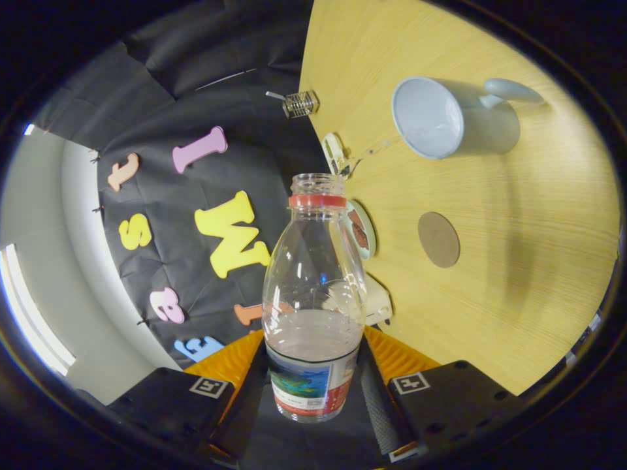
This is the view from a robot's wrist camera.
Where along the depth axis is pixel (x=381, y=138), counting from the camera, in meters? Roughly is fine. That's 0.37 meters.
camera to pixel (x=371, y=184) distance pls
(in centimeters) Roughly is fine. Depth: 50 centimeters.
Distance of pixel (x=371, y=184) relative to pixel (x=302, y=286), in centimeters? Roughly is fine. Around 47 centimeters.
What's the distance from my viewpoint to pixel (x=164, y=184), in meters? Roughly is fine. 0.79 meters.
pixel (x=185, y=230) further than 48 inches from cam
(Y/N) N
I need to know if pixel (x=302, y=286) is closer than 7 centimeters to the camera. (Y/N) N
